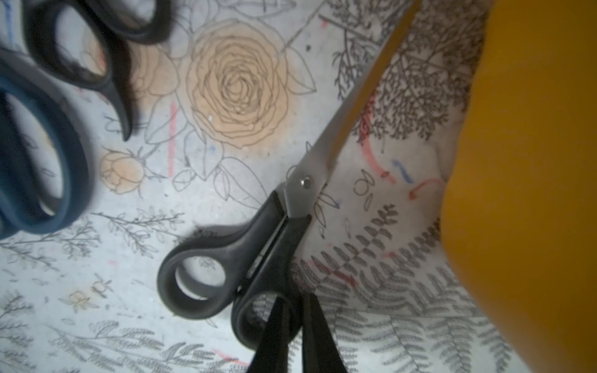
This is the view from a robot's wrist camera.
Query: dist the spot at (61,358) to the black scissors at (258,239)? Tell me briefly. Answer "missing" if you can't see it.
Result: Best guess: 135 millimeters.
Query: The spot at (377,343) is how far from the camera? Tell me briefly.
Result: Depth: 99 millimeters.
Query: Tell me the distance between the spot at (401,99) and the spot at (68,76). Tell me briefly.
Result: The distance is about 115 millimeters.
